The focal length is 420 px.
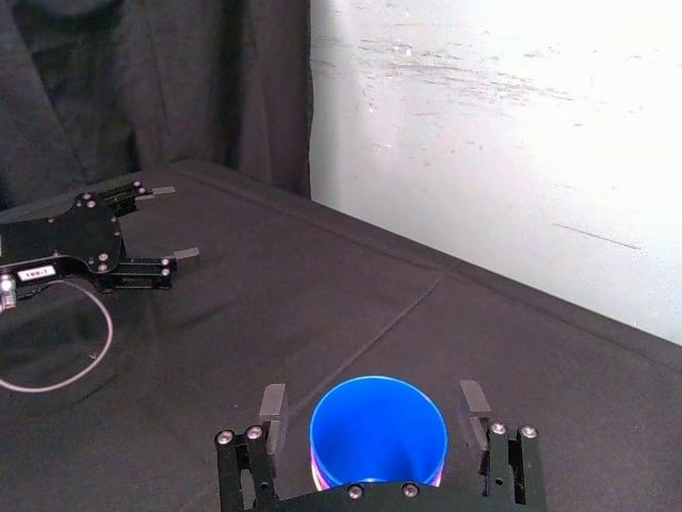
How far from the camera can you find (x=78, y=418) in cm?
32.3

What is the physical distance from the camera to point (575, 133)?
0.595 metres

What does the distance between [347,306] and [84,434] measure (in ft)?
0.808

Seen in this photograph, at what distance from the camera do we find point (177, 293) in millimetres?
453

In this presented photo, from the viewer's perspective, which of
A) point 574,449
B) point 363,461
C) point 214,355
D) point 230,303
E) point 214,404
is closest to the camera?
point 363,461

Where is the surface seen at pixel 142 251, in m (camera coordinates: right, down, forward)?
(-0.257, -0.015, 0.529)

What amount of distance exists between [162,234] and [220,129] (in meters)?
0.338

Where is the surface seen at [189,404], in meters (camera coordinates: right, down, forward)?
(-0.124, 0.113, 0.333)

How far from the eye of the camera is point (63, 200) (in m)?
0.659

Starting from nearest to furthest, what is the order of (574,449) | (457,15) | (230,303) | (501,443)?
(501,443)
(574,449)
(230,303)
(457,15)

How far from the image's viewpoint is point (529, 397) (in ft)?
1.093

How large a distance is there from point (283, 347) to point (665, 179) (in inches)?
21.04

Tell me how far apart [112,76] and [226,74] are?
191 mm

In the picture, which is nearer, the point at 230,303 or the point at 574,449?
the point at 574,449

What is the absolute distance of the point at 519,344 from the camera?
1.257 feet

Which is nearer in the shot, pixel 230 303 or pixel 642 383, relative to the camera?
pixel 642 383

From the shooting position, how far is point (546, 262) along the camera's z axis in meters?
0.704

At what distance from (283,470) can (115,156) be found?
66.2 cm

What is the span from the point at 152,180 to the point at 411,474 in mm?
669

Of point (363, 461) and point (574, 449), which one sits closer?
point (363, 461)

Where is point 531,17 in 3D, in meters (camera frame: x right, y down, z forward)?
(0.258, -0.340, 0.577)

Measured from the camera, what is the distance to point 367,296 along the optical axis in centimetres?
44.7

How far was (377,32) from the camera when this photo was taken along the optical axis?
0.752m
